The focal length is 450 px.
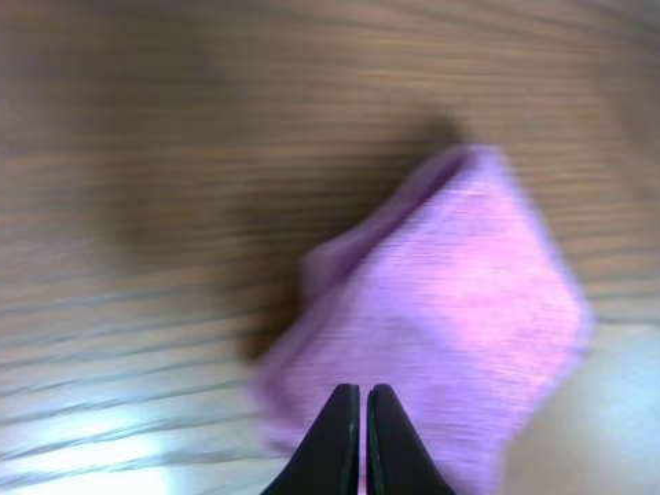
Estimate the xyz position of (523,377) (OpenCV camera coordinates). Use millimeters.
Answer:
(85, 57, 189)

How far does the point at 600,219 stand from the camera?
26.8 centimetres

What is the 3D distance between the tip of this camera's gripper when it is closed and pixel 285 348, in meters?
0.090

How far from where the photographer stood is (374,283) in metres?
0.169

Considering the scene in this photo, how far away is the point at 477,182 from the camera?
0.589 feet

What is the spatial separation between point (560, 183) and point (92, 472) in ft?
0.887

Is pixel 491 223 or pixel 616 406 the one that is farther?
pixel 616 406

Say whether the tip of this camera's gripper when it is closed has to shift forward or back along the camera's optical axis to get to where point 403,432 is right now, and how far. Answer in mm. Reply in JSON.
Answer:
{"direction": "back", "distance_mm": 25}

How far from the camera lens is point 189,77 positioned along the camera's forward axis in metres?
0.183

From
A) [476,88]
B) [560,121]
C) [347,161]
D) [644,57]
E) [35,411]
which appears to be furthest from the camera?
[644,57]

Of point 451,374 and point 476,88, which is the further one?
point 476,88

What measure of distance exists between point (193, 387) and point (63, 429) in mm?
47

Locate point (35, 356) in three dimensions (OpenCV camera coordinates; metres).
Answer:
(-0.106, 0.040, 0.168)

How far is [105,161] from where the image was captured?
0.174 meters

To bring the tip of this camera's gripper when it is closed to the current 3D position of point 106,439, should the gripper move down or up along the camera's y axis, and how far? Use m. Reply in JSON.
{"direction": "down", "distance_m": 0.040}

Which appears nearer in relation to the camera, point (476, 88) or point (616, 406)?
point (476, 88)

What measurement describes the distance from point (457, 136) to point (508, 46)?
6.3 centimetres

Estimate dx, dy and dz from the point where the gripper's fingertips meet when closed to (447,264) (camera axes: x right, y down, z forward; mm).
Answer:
(42, -27, 83)

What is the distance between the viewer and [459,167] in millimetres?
181

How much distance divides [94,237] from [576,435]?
0.939ft

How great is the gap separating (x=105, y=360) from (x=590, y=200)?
0.892ft

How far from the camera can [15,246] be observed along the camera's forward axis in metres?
0.165

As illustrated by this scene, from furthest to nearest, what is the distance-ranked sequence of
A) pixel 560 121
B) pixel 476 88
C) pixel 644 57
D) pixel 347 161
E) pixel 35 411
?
1. pixel 644 57
2. pixel 560 121
3. pixel 476 88
4. pixel 347 161
5. pixel 35 411

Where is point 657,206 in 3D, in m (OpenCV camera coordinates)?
(0.224, -0.028, 0.288)

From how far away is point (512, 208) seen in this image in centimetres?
18.9

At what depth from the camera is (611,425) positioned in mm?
277

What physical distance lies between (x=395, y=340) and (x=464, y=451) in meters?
0.056
